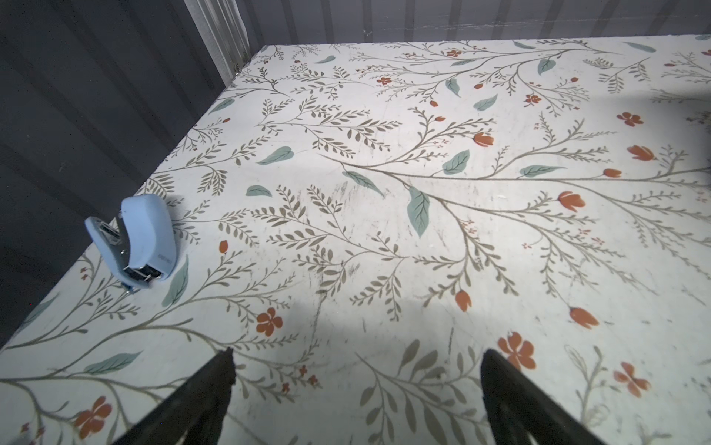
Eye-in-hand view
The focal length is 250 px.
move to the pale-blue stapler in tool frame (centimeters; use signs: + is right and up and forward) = [-13, 1, 6]
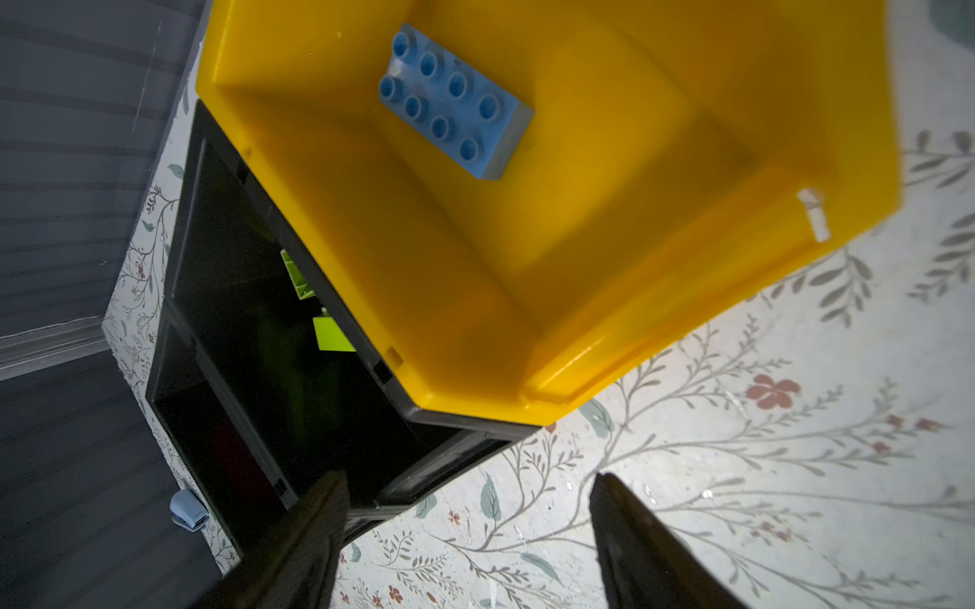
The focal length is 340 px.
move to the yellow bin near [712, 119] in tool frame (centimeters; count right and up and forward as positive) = [8, 9, 7]
